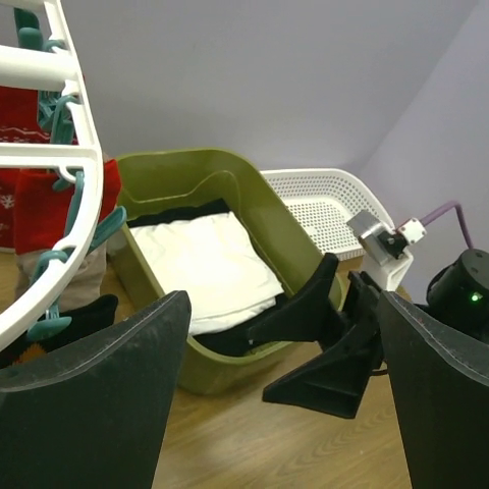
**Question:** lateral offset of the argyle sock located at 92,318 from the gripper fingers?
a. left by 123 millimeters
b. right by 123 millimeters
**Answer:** a

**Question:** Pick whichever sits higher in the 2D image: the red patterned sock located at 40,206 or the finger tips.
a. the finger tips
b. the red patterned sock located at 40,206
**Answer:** b

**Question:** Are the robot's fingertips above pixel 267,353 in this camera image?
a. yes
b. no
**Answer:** a

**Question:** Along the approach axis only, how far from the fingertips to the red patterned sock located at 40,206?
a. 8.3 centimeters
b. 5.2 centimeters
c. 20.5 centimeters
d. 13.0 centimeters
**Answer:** d

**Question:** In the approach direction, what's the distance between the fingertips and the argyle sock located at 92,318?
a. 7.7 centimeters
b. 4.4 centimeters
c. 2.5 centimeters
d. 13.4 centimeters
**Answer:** b

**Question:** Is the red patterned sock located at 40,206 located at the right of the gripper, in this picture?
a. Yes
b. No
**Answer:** b

